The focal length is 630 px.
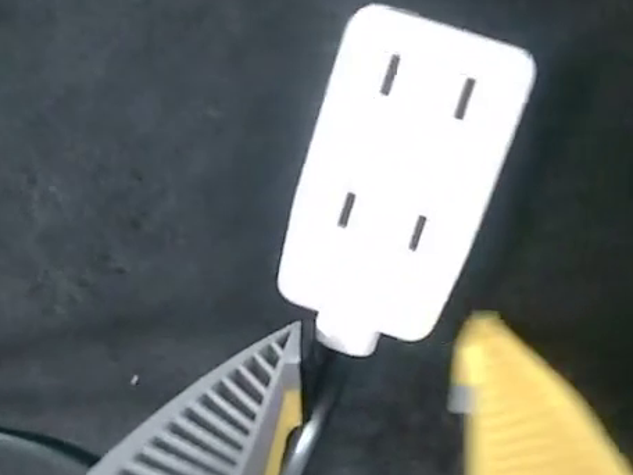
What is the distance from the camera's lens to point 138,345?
0.444 feet

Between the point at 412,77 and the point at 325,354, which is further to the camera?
the point at 325,354

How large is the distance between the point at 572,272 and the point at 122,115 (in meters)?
0.094

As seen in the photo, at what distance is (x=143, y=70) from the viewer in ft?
0.416

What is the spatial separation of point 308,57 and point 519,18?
0.039 metres

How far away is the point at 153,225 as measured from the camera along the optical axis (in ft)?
0.430

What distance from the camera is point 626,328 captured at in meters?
0.119

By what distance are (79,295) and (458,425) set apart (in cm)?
8.4

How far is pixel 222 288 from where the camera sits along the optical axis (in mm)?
131

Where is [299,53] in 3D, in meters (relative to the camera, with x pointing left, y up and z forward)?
(0.003, 0.035, 0.122)

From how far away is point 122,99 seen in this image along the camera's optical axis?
5.05 inches

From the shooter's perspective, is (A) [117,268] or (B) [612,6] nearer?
(B) [612,6]

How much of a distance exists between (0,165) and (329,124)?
0.239 ft

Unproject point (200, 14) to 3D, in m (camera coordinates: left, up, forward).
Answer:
(0.022, 0.043, 0.123)

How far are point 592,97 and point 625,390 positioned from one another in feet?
0.186

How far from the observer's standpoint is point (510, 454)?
3.63 inches

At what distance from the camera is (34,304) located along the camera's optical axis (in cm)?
13.8

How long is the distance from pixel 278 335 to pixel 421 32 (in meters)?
0.062

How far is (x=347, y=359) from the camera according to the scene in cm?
12.9

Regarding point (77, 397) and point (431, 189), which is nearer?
point (431, 189)

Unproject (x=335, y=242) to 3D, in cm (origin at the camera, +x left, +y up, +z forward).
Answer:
(-0.3, -0.1, 11.2)
